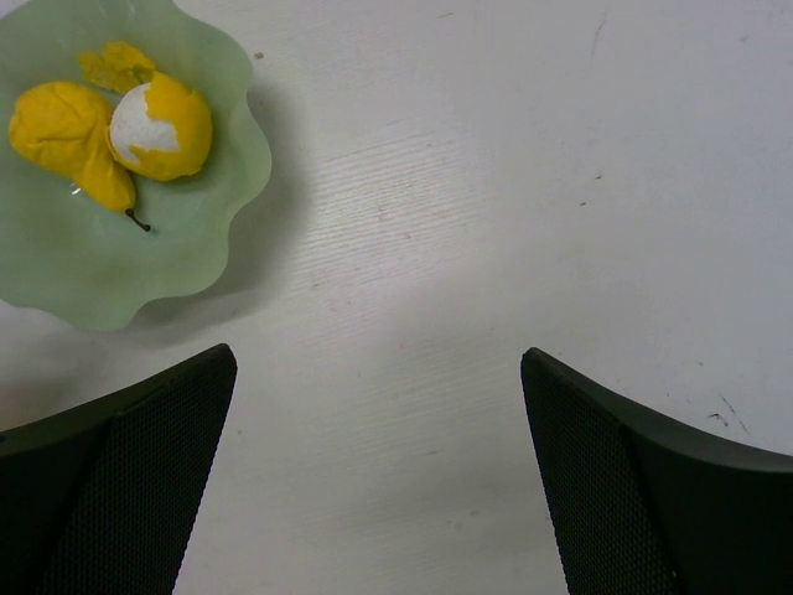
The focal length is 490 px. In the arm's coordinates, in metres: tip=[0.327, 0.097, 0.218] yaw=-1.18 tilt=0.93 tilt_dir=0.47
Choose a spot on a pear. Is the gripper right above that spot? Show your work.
Pear: at (61, 130)
Going straight down, the gripper lands at: (416, 339)
Gap right in the image ≈ -0.232 m
Gap up in the image ≈ 0.136 m
Image right, in the arm's axes = (cos(yaw), sin(yaw)) = (cos(-1.18), sin(-1.18)) = (0.381, -0.925)
Image up, in the arm's axes = (-sin(yaw), cos(yaw)) = (0.925, 0.381)
Move = gap right × image right + gap up × image up = -0.232 × (0.381, -0.925) + 0.136 × (0.925, 0.381) = (0.037, 0.266) m
Goal = tip + move = (0.327, 0.097) + (0.037, 0.266) = (0.364, 0.363) m
Distance to move = √(0.037² + 0.266²) = 0.269 m
Lined up (within 0.02 m)? 0.269 ≥ 0.02, so no
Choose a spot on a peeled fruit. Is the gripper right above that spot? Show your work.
Peeled fruit: at (160, 123)
Going straight down, the gripper lands at: (416, 339)
Gap right in the image ≈ -0.163 m
Gap up in the image ≈ 0.139 m
Image right, in the arm's axes = (cos(yaw), sin(yaw)) = (cos(-1.18), sin(-1.18)) = (0.381, -0.925)
Image up, in the arm's axes = (-sin(yaw), cos(yaw)) = (0.925, 0.381)
Move = gap right × image right + gap up × image up = -0.163 × (0.381, -0.925) + 0.139 × (0.925, 0.381) = (0.066, 0.204) m
Goal = tip + move = (0.327, 0.097) + (0.066, 0.204) = (0.393, 0.301) m
Distance to move = √(0.066² + 0.204²) = 0.214 m
Lined up (within 0.02 m)? 0.214 ≥ 0.02, so no
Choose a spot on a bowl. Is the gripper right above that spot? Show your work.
Bowl: at (73, 268)
Going straight down, the gripper lands at: (416, 339)
Gap right in the image ≈ -0.240 m
Gap up in the image ≈ 0.047 m
Image right, in the arm's axes = (cos(yaw), sin(yaw)) = (cos(-1.18), sin(-1.18)) = (0.381, -0.925)
Image up, in the arm's axes = (-sin(yaw), cos(yaw)) = (0.925, 0.381)
Move = gap right × image right + gap up × image up = -0.240 × (0.381, -0.925) + 0.047 × (0.925, 0.381) = (-0.048, 0.240) m
Goal = tip + move = (0.327, 0.097) + (-0.048, 0.240) = (0.279, 0.337) m
Distance to move = √((-0.048)² + 0.240²) = 0.245 m
Lined up (within 0.02 m)? 0.245 ≥ 0.02, so no
